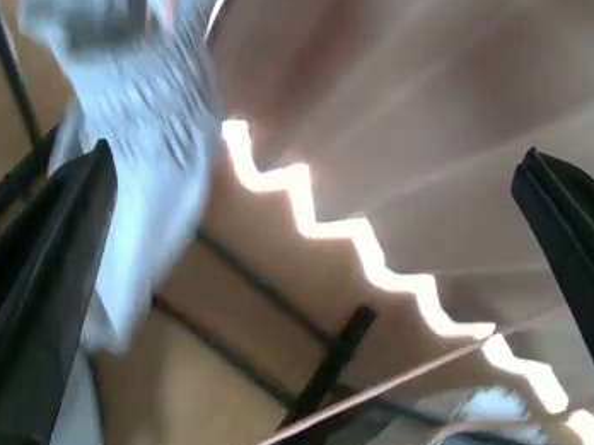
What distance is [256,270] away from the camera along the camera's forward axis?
116.9cm

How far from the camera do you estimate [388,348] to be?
1.249 metres

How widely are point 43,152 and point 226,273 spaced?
1.419 feet

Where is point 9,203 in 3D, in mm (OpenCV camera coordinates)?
(-559, -36, 1043)

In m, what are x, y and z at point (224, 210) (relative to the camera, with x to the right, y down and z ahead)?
(-0.152, -0.026, 1.143)

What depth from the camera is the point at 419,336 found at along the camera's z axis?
4.165ft

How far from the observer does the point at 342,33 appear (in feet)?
2.000

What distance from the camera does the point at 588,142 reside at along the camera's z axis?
57.6cm

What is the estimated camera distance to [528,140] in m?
0.623

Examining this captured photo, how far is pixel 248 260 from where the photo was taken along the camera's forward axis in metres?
1.163

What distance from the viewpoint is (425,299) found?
1.282 metres

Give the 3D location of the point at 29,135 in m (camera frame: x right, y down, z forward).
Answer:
(-0.513, -0.167, 1.025)

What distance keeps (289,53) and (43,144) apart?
58.1 cm

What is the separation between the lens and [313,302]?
47.58 inches

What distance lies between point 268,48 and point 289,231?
1.774 ft

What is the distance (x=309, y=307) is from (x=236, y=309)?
0.163 m
